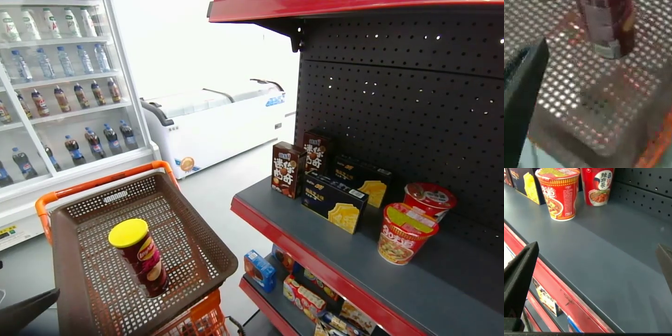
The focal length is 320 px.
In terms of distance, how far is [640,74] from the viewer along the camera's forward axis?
0.492 metres

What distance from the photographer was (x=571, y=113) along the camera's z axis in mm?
492

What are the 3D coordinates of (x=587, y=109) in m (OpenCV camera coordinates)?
(0.001, 0.038, 0.491)

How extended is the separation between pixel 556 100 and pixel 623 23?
0.162 m

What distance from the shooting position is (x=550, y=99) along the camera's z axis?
50.2cm

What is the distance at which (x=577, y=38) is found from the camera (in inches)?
20.52

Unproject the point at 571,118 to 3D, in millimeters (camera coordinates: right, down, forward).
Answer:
(-22, 50, 490)

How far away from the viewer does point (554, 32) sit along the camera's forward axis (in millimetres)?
529

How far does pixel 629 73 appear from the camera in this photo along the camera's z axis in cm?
49.5

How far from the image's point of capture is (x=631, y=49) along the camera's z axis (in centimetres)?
50.0

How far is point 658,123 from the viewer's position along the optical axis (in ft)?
1.257

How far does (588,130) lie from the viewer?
482 mm

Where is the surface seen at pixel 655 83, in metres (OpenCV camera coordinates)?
(0.103, 0.000, 0.483)
